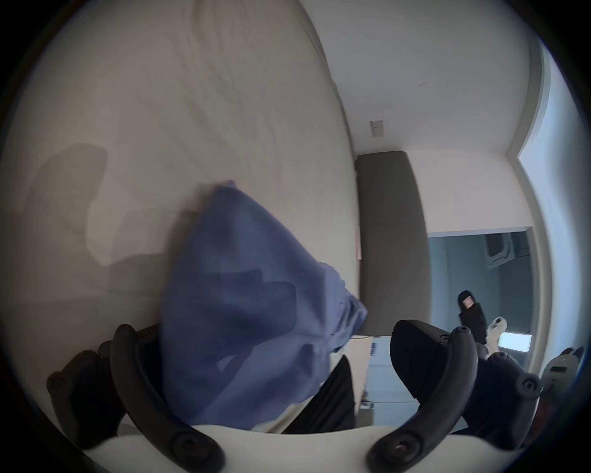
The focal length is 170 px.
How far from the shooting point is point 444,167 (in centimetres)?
109.5

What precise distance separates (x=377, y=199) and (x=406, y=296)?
0.720m

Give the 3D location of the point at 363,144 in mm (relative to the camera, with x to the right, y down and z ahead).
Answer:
(620, -846, 1383)

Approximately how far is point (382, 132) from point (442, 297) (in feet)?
15.954

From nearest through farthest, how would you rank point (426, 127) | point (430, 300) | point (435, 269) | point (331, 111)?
point (331, 111) → point (430, 300) → point (426, 127) → point (435, 269)

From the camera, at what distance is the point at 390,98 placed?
88.9cm

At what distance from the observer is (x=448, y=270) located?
375.1cm

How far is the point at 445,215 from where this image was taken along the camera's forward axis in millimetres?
999

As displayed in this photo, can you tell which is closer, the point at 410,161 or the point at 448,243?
the point at 410,161

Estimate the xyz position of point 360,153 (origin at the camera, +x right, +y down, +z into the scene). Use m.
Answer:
(0.609, -0.790, 1.459)

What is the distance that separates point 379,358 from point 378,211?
4.269m

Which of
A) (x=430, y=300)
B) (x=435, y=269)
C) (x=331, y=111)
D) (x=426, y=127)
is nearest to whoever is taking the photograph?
(x=331, y=111)

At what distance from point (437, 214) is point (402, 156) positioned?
1.925 ft

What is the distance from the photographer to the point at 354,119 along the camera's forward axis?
45.41 inches

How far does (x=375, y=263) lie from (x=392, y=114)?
115.7 centimetres

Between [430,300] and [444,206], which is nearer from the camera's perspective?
[430,300]

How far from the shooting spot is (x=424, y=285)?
0.869 meters

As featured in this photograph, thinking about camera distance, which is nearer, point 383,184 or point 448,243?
point 383,184

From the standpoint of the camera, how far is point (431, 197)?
1.087 meters

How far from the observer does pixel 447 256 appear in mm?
3905

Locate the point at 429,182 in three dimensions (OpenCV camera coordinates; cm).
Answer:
(110.5, -45.1, 112.5)

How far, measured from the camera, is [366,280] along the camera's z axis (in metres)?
1.040

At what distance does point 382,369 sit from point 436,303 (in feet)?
7.617
